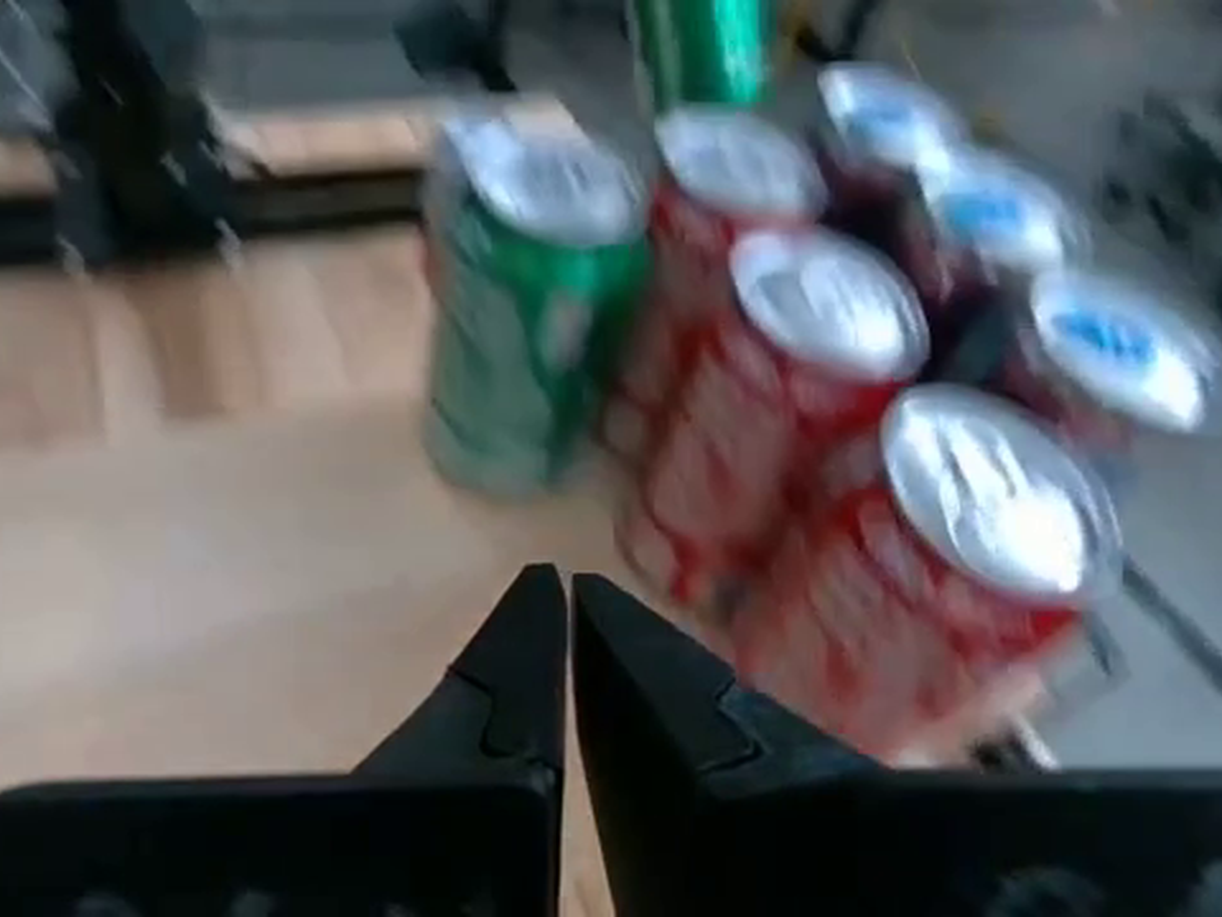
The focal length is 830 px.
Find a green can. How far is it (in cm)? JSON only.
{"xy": [546, 253], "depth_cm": 23.5}
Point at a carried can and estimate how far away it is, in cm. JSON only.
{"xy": [1088, 352], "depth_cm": 21.1}
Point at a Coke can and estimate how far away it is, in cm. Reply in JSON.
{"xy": [737, 187], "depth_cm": 25.9}
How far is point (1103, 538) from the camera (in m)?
0.18
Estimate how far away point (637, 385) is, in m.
0.31
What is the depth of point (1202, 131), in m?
2.70
